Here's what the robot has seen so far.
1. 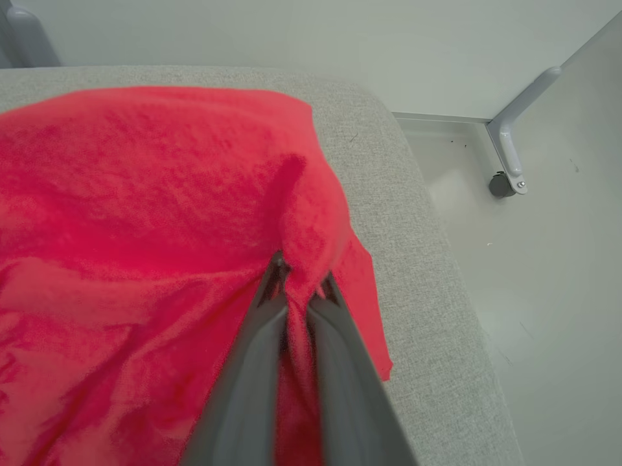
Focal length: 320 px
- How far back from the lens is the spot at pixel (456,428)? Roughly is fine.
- ~9 inches
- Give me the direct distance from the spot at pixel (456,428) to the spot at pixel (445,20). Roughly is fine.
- ~23 inches
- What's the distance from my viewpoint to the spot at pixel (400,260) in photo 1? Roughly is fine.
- ~10 inches
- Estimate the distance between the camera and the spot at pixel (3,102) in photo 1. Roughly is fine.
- ~9 inches
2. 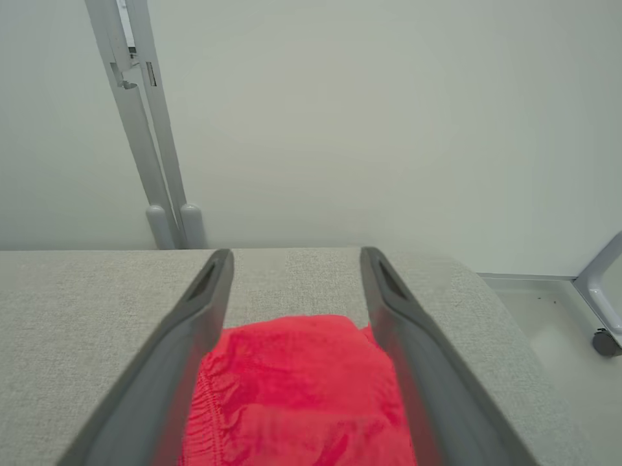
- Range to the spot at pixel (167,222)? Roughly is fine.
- ~25 inches
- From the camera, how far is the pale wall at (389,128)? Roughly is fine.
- ~23 inches
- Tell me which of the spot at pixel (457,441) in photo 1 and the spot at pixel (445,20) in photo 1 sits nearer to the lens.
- the spot at pixel (457,441) in photo 1
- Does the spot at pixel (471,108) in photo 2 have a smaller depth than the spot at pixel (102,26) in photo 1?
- no
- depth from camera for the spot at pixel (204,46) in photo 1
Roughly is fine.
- ~20 inches
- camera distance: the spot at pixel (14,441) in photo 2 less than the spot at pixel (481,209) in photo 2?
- yes
